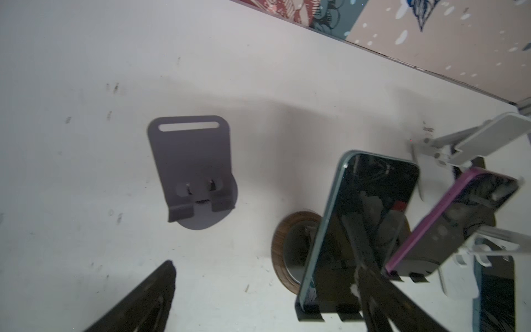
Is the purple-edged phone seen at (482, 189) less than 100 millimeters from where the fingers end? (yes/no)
no

